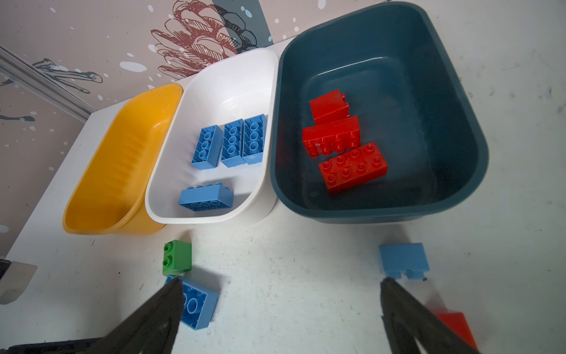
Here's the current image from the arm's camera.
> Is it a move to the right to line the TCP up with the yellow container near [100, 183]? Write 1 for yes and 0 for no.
0
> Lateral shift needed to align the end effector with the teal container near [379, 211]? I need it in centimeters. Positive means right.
+7.1
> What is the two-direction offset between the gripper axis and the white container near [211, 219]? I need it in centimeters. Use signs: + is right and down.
-6.6, +3.5
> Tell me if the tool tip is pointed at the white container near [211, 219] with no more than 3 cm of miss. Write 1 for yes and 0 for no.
0
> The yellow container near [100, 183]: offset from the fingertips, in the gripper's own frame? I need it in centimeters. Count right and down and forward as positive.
-30.3, +7.7, +23.4
